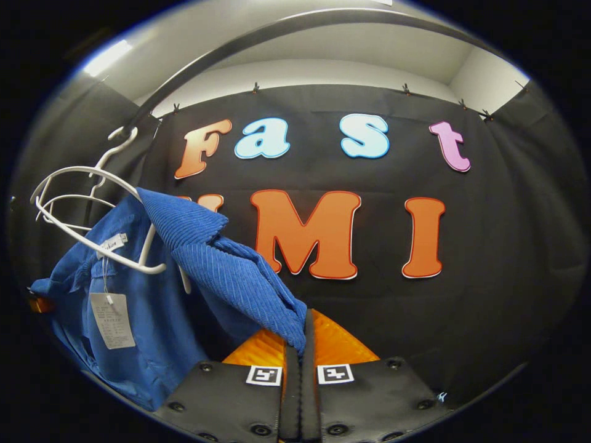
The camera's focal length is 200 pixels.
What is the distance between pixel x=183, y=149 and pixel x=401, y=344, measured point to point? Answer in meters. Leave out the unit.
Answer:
1.412
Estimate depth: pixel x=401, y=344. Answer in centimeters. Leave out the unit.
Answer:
49.3
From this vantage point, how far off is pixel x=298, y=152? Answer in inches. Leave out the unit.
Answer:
29.2
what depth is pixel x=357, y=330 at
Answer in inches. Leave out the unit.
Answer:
21.4
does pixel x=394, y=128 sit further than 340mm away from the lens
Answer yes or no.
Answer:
yes
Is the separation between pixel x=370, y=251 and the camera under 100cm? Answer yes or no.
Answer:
yes
